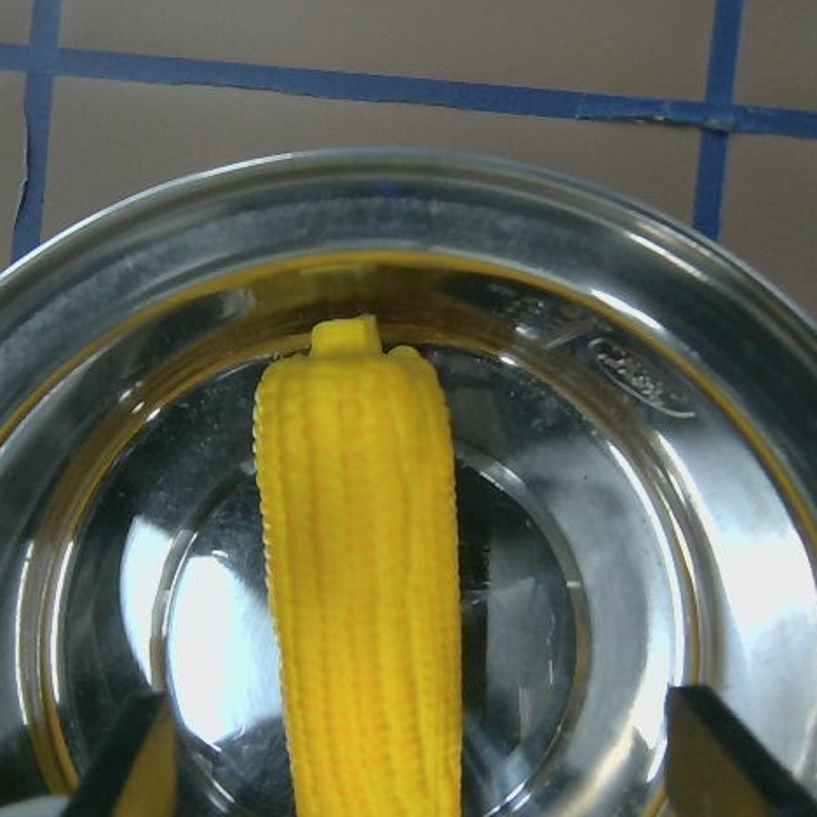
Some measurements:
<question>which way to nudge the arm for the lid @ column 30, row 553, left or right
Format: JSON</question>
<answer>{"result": "left"}</answer>
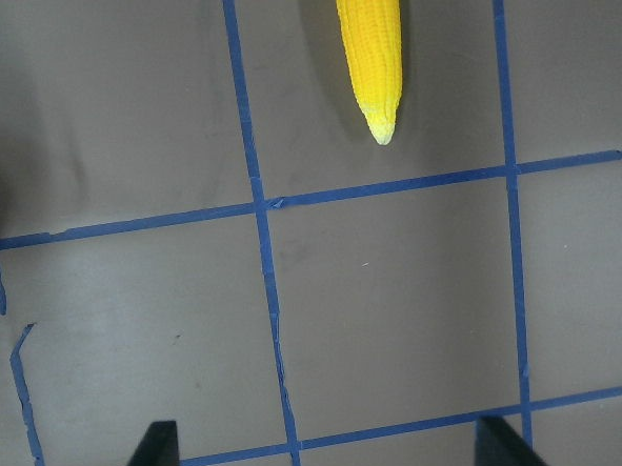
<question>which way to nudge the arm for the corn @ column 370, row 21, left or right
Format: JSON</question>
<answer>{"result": "right"}</answer>
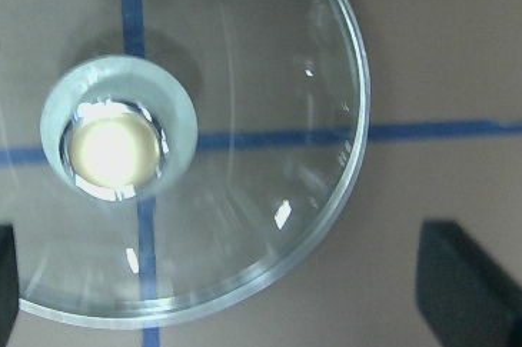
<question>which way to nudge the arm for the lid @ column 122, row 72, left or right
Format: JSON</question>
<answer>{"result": "left"}</answer>
